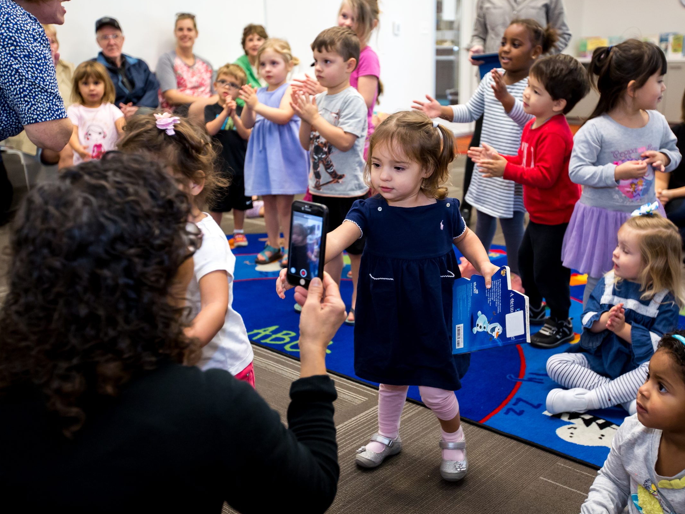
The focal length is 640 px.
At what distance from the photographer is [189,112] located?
4.32 m

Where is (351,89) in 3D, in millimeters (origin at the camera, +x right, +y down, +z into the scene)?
(39, -727, 2760)

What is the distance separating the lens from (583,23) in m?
10.4

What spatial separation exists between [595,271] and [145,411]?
2.04 meters

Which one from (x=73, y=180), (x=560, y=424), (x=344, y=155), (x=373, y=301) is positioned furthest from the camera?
(x=344, y=155)

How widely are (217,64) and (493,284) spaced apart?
4.82 meters

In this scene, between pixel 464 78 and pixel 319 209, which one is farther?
pixel 464 78

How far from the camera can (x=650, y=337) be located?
200 centimetres

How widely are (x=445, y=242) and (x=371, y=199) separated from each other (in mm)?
226

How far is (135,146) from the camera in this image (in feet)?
4.84

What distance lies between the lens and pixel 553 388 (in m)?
2.20

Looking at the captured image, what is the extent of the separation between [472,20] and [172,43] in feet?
16.0

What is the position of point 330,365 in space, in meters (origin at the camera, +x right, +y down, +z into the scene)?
(-0.04, 0.41, 2.45)

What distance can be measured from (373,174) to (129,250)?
102 centimetres

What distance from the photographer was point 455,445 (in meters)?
1.74

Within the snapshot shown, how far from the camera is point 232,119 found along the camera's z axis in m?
3.85

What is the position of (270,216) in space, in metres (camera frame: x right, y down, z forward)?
(-0.40, -0.23, 3.59)

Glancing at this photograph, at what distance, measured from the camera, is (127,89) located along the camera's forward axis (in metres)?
4.73

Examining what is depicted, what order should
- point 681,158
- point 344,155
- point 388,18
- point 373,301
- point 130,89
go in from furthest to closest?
point 388,18 → point 130,89 → point 681,158 → point 344,155 → point 373,301

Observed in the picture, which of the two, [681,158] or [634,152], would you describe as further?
[681,158]

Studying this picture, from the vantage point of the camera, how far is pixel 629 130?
2.33 meters

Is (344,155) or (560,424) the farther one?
(344,155)

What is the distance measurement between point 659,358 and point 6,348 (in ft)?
3.89
